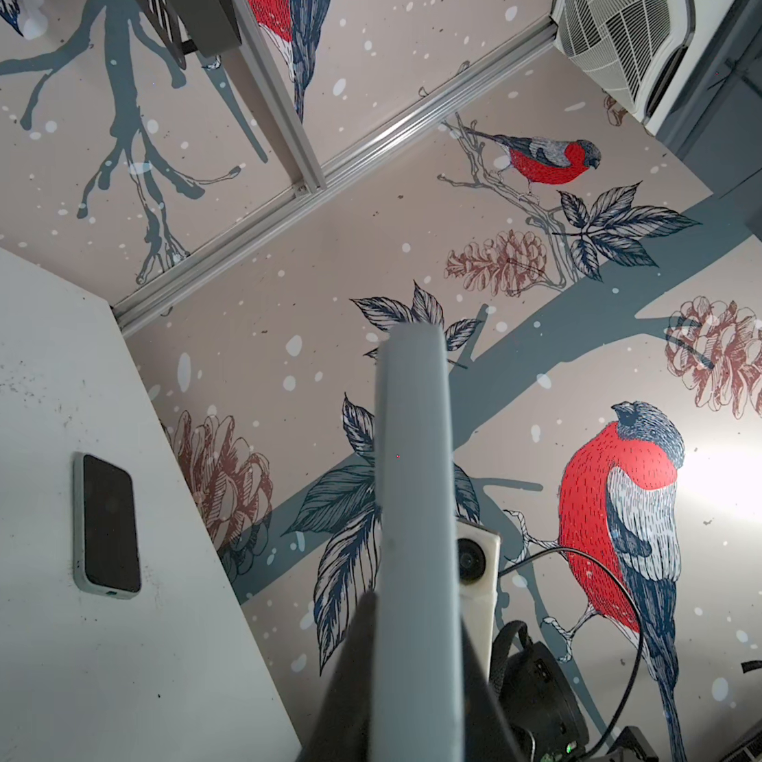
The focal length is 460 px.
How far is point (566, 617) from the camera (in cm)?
64.9
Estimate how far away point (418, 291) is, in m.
0.79
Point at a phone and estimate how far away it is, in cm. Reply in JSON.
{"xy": [105, 567], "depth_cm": 45.9}
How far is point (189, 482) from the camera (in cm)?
77.4
